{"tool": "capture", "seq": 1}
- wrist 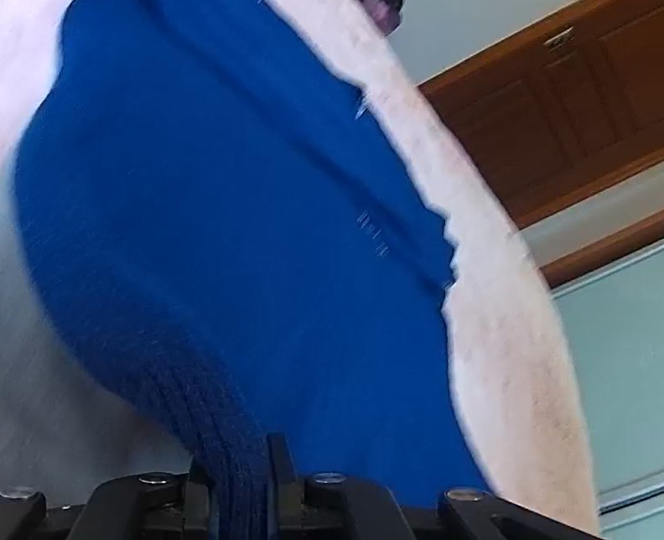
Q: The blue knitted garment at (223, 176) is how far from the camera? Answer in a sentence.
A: The distance between the lens and the blue knitted garment at (223, 176) is 33.2 cm.
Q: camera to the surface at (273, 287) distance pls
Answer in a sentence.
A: The surface at (273, 287) sits 33.2 cm from the camera.
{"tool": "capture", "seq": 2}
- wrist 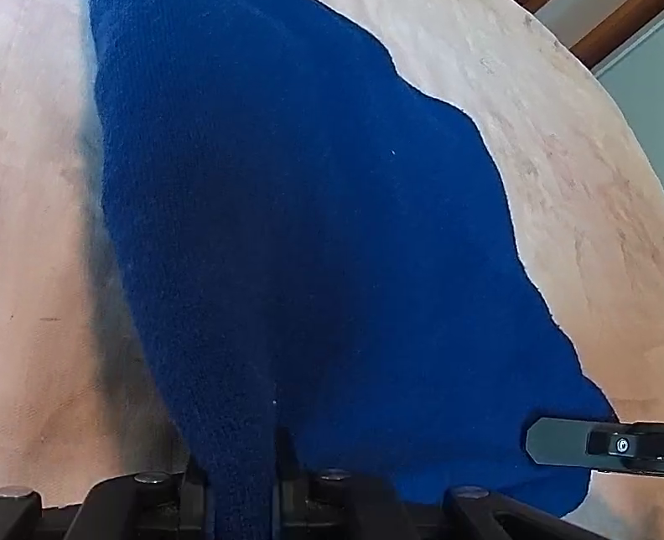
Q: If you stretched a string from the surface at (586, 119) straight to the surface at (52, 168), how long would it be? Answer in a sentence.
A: In the real scene, the surface at (586, 119) and the surface at (52, 168) are separated by 68.6 cm, point to point.
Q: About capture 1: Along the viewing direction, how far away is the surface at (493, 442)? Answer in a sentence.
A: The surface at (493, 442) has a depth from the camera of 60.6 cm.
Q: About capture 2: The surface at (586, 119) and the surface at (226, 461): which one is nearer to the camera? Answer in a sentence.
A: Of the surface at (586, 119) and the surface at (226, 461), the lower depth value goes to the surface at (226, 461).
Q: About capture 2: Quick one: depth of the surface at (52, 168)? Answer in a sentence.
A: The surface at (52, 168) has a depth from the camera of 17.7 cm.
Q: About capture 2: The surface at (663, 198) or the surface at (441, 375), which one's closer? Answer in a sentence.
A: Looking at the surface at (441, 375) and the surface at (663, 198), the camera sits closer to the surface at (441, 375).
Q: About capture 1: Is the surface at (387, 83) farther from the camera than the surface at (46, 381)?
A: yes
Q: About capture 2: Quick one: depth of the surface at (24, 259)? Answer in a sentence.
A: The z-distance from the camera to the surface at (24, 259) is 15.6 cm.
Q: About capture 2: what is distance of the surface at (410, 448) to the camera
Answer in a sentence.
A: The estimated depth of the surface at (410, 448) from the camera is 19.5 cm.
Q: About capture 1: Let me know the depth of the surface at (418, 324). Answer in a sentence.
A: The depth of the surface at (418, 324) is 50.7 cm.
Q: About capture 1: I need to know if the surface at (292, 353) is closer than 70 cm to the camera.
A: yes
